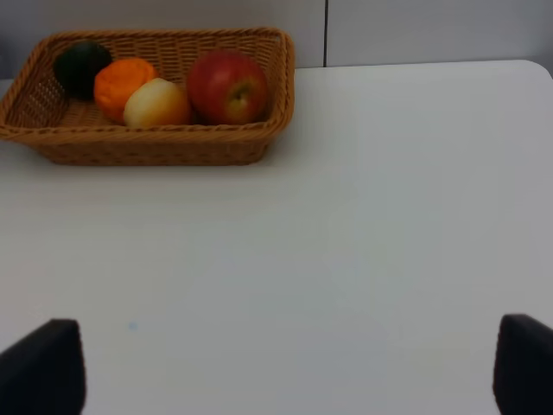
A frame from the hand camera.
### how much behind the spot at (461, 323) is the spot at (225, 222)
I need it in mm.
85 mm farther.

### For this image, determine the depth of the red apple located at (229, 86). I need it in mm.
Roughly 526 mm.

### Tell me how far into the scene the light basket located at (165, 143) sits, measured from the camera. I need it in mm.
The depth is 500 mm.

